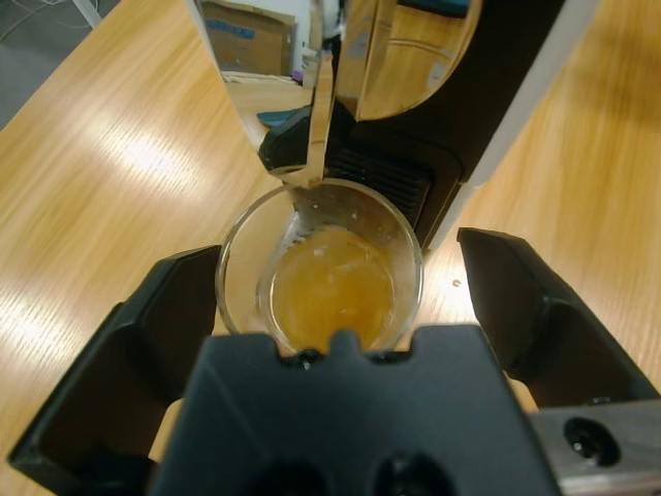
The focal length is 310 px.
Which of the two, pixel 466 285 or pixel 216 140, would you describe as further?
pixel 216 140

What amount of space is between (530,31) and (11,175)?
0.385 m

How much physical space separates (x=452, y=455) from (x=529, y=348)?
0.054m

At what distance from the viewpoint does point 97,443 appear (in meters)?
0.063

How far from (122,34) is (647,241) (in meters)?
0.500

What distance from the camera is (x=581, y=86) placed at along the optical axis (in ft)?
0.827

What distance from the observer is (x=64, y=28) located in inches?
58.22

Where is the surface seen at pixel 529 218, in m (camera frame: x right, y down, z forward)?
(0.137, -0.035, 0.219)

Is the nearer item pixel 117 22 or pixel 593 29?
pixel 593 29

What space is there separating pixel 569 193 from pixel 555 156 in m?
0.033

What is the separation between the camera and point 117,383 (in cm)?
7.0

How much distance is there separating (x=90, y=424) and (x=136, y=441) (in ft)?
0.053

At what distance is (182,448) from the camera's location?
0.042 metres

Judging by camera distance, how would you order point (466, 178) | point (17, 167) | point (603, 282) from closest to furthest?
point (466, 178)
point (603, 282)
point (17, 167)

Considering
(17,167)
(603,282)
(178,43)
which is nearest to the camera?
(603,282)

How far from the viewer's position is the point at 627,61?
0.848 ft

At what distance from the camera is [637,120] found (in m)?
0.239

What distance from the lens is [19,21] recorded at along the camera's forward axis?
1.549 m

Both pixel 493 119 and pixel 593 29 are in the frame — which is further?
pixel 593 29

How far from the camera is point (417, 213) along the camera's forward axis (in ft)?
0.421

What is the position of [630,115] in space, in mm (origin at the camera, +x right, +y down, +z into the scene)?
(238, -124, 241)

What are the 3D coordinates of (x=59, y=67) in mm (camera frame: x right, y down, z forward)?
(-283, -204, 300)
